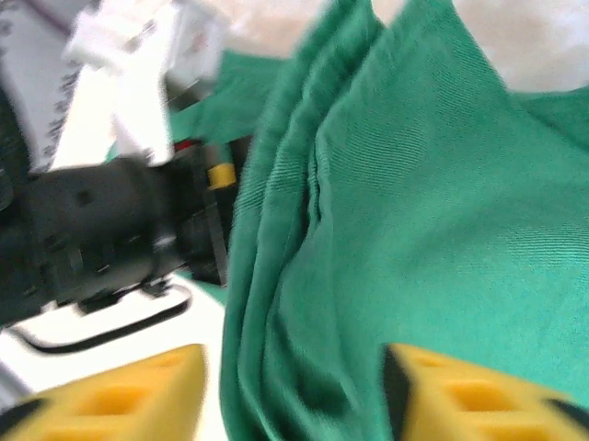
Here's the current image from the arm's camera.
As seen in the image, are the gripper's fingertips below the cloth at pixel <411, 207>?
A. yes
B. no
A. yes
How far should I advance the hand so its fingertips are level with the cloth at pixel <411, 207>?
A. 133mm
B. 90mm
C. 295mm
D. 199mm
A. 133mm
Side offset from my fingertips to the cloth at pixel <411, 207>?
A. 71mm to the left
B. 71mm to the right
B. 71mm to the right
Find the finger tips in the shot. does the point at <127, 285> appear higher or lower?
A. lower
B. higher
B. higher
